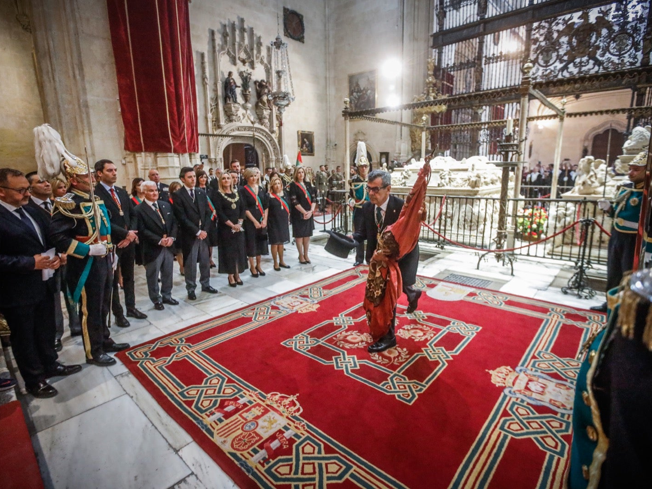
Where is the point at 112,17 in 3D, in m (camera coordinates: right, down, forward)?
(-5.39, -5.74, 8.55)

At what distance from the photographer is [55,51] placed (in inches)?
316

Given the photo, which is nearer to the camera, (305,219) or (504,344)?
(504,344)

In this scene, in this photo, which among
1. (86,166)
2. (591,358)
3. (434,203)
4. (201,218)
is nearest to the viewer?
(591,358)

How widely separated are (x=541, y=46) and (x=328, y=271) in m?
12.8

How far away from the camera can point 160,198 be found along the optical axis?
6.18 m

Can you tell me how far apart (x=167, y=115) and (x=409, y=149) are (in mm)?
11340

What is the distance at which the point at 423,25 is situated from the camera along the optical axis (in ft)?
50.7

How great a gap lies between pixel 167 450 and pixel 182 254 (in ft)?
12.1

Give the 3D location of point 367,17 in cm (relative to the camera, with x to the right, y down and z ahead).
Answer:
(212, -1156, 1717)

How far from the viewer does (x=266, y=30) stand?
638 inches

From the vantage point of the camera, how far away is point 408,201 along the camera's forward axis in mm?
3093

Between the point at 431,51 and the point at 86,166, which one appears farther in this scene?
the point at 431,51

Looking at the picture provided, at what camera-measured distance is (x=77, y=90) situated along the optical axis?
8332 mm

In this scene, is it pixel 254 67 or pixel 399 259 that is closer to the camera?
pixel 399 259

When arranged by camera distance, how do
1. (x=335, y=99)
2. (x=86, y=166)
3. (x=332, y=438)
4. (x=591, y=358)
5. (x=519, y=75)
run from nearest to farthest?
(x=591, y=358) → (x=332, y=438) → (x=86, y=166) → (x=519, y=75) → (x=335, y=99)

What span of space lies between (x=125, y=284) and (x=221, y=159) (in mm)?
11338

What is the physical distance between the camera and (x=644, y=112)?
8.40 metres

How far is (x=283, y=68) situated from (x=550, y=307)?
16.5 m

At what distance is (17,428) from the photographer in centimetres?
224

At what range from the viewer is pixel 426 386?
2.87 metres

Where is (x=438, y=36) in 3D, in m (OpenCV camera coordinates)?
(4.95, -9.19, 14.87)

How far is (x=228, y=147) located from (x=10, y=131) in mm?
7851
